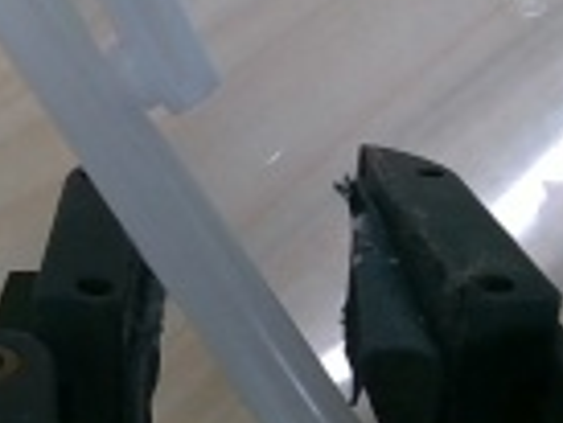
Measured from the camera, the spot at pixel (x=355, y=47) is 16 centimeters away.
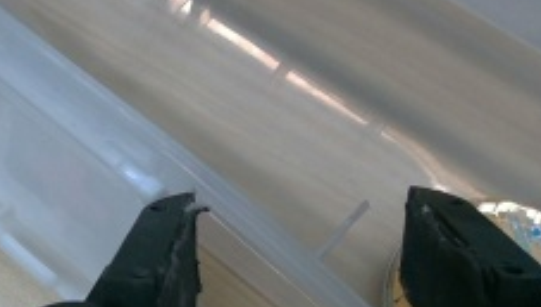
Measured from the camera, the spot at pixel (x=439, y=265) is 9 centimeters away.
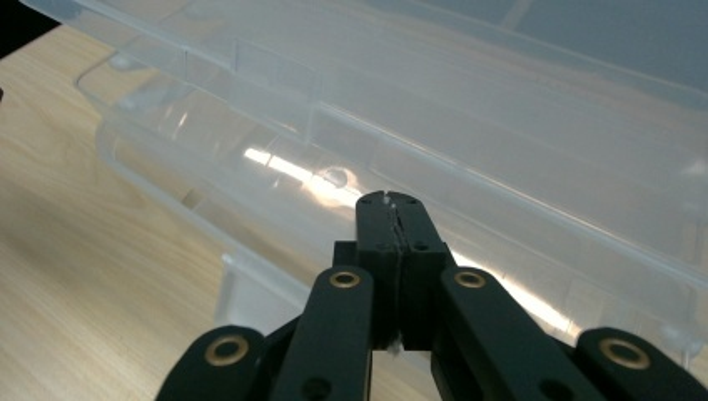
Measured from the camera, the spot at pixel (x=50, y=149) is 35 centimeters away.
